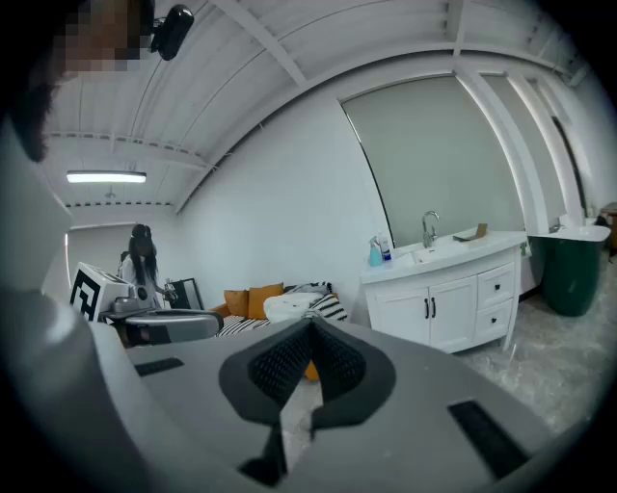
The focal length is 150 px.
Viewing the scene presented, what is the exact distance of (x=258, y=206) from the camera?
1.708 metres

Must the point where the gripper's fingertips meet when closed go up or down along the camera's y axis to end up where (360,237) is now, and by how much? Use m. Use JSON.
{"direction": "up", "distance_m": 0.122}

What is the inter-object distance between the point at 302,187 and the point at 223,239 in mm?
1531

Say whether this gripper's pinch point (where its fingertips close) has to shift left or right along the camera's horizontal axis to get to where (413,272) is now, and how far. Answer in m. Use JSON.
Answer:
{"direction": "right", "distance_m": 0.530}

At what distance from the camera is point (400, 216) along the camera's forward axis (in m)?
1.203

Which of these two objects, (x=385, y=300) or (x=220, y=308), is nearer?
(x=385, y=300)

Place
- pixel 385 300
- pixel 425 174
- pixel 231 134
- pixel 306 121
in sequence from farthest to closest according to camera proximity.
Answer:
pixel 231 134, pixel 306 121, pixel 425 174, pixel 385 300

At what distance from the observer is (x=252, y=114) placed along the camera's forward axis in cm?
143.0

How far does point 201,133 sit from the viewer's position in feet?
4.741

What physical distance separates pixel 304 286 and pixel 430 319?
1.069 metres

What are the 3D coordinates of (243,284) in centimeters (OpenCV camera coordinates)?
(-95.8, 57.6, 197.7)

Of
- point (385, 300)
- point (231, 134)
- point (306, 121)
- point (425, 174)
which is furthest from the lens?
point (231, 134)

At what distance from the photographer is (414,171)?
1094 mm

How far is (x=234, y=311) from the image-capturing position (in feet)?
5.587

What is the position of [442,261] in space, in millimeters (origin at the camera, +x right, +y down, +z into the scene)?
(661, 81, 567)

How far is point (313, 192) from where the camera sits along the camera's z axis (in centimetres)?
138.4

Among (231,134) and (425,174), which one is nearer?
(425,174)

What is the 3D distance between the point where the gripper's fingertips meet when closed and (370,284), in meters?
0.763

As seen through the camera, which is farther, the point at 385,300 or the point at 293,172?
the point at 293,172

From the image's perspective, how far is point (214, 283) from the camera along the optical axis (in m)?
2.376

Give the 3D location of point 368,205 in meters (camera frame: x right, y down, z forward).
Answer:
(0.512, -0.341, 1.178)

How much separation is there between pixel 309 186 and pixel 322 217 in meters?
0.343

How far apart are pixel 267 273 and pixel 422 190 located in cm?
189.5

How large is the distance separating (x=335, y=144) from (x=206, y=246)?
2624 millimetres

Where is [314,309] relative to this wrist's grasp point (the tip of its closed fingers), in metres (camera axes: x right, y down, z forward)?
(0.048, 0.424, 0.913)

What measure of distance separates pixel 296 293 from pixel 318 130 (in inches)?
64.36

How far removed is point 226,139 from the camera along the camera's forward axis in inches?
65.67
